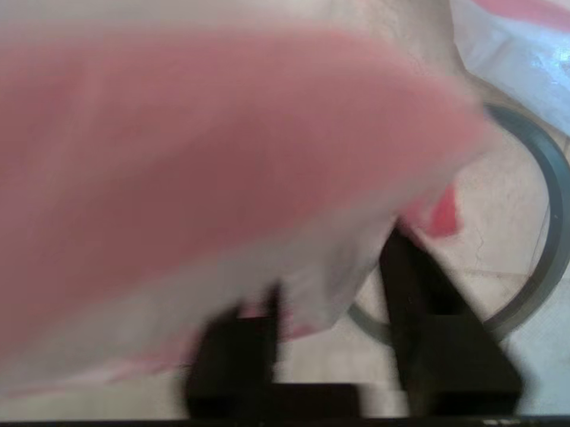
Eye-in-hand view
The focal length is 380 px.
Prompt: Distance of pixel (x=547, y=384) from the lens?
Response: 43.8 cm from the camera.

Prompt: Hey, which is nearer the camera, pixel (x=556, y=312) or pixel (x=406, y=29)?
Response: Pixel (x=406, y=29) is closer to the camera.

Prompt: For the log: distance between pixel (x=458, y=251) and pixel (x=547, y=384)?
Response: Around 22.0 cm.

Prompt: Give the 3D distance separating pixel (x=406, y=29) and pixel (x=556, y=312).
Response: Around 34.7 cm, point to point.

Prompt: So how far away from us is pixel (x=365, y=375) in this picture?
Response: Roughly 40.7 cm.

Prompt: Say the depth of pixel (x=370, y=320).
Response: It's about 39.2 cm away.

